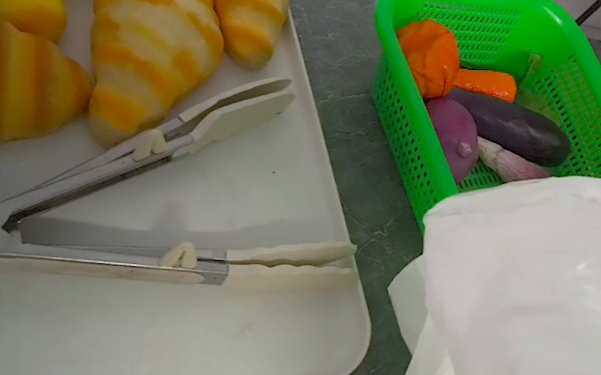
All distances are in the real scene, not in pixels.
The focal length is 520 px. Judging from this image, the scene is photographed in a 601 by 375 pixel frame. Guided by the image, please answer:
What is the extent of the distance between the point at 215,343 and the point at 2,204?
0.134 m

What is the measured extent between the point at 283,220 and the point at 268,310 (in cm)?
6.4

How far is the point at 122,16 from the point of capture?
1.335ft

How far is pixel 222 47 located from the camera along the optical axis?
443mm

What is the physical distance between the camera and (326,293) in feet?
1.332

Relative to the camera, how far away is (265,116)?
443 millimetres

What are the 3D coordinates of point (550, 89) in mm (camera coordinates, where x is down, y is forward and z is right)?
(-103, 531, 273)

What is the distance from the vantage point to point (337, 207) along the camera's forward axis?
0.433 meters

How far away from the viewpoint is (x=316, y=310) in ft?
1.315

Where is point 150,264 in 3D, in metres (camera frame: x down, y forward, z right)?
(0.041, 0.354, -0.079)

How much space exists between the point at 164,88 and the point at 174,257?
11.6cm

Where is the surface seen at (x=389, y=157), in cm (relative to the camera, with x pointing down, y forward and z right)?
(-2.6, 48.1, 8.2)

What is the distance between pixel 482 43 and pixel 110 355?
41.1 centimetres

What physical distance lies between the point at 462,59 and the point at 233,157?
0.855 ft

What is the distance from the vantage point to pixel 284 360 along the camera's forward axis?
1.257 feet

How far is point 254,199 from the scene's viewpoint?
16.68 inches

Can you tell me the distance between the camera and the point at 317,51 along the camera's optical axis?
50.3cm

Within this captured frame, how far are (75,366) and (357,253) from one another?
18.7cm
